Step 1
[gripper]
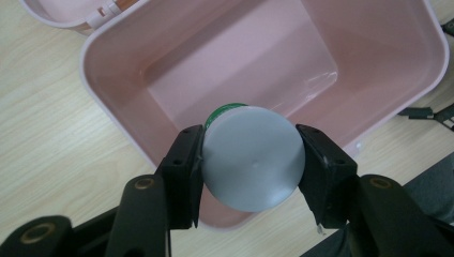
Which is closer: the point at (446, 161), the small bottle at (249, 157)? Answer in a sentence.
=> Between the point at (446, 161) and the small bottle at (249, 157), the one closer to the camera is the small bottle at (249, 157).
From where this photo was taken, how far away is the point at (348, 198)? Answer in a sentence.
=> Measured from the camera, the point at (348, 198) is 2.9 inches away.
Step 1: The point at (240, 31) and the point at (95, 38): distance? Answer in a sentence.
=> The point at (240, 31) and the point at (95, 38) sit about 6.7 inches from each other.
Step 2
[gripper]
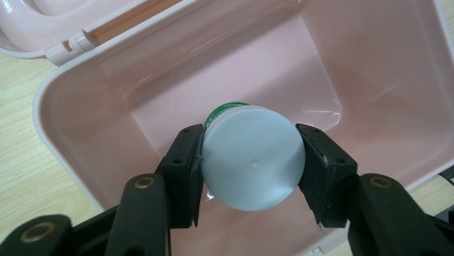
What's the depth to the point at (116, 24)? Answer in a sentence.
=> The picture puts the point at (116, 24) at a depth of 4.5 inches.
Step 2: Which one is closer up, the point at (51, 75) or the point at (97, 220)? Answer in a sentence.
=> Between the point at (51, 75) and the point at (97, 220), the one closer to the camera is the point at (97, 220).
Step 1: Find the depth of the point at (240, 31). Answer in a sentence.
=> The point at (240, 31) appears at a camera distance of 10.4 inches.
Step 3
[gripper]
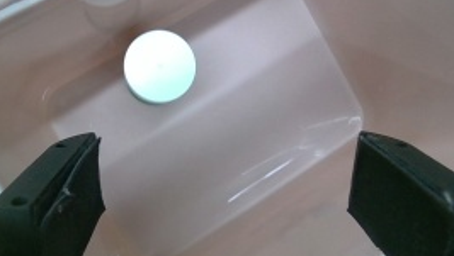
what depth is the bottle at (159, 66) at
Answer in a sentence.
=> In camera coordinates, the bottle at (159, 66) has a depth of 7.9 inches.
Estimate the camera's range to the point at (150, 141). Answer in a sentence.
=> The camera sees the point at (150, 141) at a depth of 10.0 inches.
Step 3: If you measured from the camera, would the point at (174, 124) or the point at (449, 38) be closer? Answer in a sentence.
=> Comparing the point at (174, 124) with the point at (449, 38), the nearer to the camera is the point at (449, 38).
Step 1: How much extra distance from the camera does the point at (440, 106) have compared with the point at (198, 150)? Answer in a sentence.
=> Seen from the camera, the point at (440, 106) lies further off than the point at (198, 150) by about 8.4 inches.
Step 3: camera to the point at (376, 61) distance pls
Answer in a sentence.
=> Looking through the camera, the point at (376, 61) is about 10.2 inches away.
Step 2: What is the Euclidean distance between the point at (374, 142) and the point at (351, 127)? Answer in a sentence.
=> The point at (374, 142) and the point at (351, 127) are 1.7 inches apart.
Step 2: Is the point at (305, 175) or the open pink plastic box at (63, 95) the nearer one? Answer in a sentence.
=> Weighing the point at (305, 175) against the open pink plastic box at (63, 95) for camera distance, the nearer is the point at (305, 175).
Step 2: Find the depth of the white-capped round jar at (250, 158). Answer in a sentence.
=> The distance between the lens and the white-capped round jar at (250, 158) is 3.4 inches.
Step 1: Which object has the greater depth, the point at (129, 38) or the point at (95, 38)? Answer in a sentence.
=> Between the point at (129, 38) and the point at (95, 38), the object deeper in the scene is the point at (129, 38).
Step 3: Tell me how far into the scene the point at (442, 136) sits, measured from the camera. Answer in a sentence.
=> The range from the camera to the point at (442, 136) is 8.9 inches.
